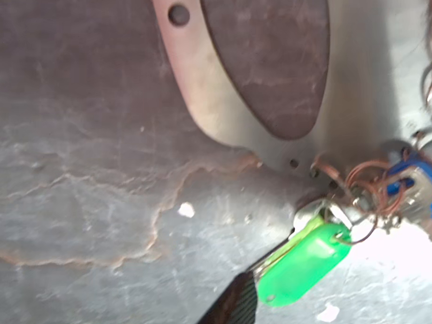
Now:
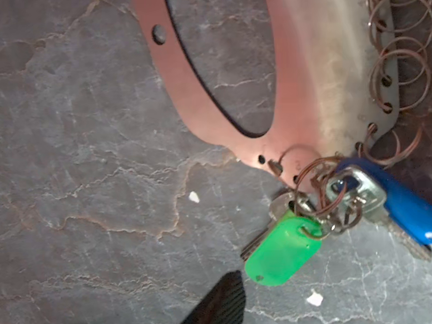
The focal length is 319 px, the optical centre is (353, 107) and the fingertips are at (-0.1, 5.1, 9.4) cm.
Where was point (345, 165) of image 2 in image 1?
[404, 166]
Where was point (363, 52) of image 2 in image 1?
[419, 64]
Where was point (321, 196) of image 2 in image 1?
[378, 198]
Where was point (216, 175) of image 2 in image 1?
[224, 183]
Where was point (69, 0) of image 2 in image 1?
out of view
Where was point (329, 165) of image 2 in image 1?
[382, 167]
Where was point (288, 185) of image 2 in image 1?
[321, 192]
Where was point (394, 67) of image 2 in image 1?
out of view
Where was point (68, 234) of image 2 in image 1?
out of view
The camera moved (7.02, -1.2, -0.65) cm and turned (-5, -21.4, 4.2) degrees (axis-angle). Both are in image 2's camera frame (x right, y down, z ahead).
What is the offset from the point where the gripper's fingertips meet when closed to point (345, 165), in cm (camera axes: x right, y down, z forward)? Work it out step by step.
In image 1: (404, 166)
Lens distortion: small
Without the rotation = (404, 166) rotated by (5, 21.4, -4.2) degrees = (543, 135)
Disparity in x = 543 − 345 = 198 px
Pixels from centre = 543 − 353 = 190 px
Depth = (focal length × move right − pixels from centre × move ahead) ÷ disparity = (319 × 7.02 − 190 × (-0.65)) ÷ 198 = (2239.38 − (-123.5)) ÷ 198 = 2362.88 ÷ 198 = 11.9 cm
Right of the camera ≈ -0.3 cm
Down from the camera ≈ 2.0 cm
From the fingertips = (right, down, depth) − fingertips = (-0.3, 2.0, 11.9) − (-0.1, 5.1, 9.4) = (-0.2, -3.1, 2.5) cm
If I closed now, would that point be between the fingertips? no
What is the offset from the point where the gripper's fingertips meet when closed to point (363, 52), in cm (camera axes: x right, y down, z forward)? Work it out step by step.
In image 1: (419, 64)
Lens distortion: small
Without the rotation = (419, 64) rotated by (5, 21.4, -4.2) degrees = (558, 15)
Disparity in x = 558 − 363 = 195 px
Pixels from centre = 558 − 353 = 205 px
Depth = (focal length × move right − pixels from centre × move ahead) ÷ disparity = (319 × 7.02 − 205 × (-0.65)) ÷ 195 = (2239.38 − (-133.25)) ÷ 195 = 2372.63 ÷ 195 = 12.2 cm
Right of the camera ≈ 0.4 cm
Down from the camera ≈ -1.9 cm
From the fingertips = (right, down, depth) − fingertips = (0.4, -1.9, 12.2) − (-0.1, 5.1, 9.4) = (0.5, -7.0, 2.8) cm
If I closed now, would that point be between the fingertips? no
